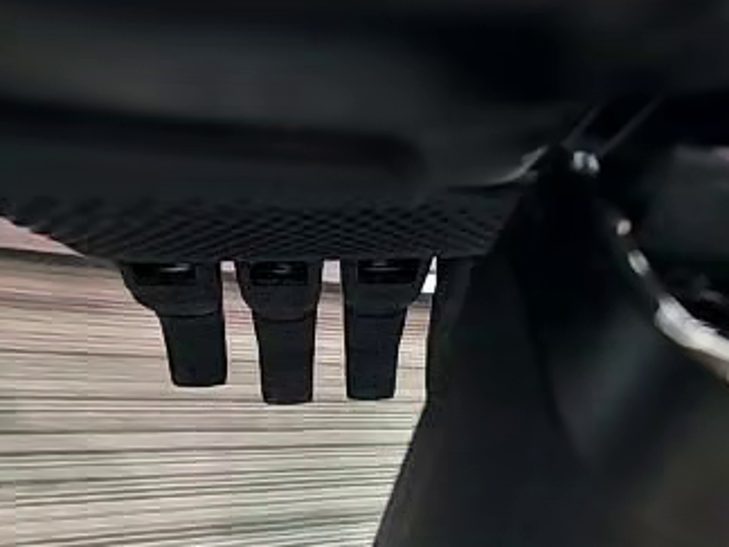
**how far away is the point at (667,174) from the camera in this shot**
~67 mm.

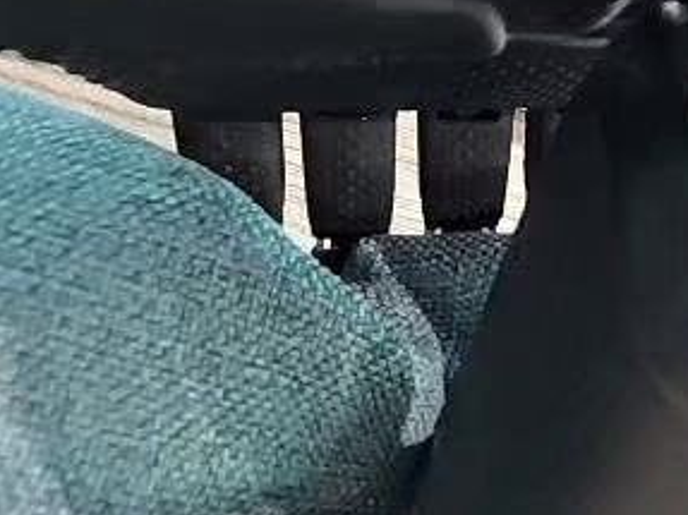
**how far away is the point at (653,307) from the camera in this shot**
~67 mm.

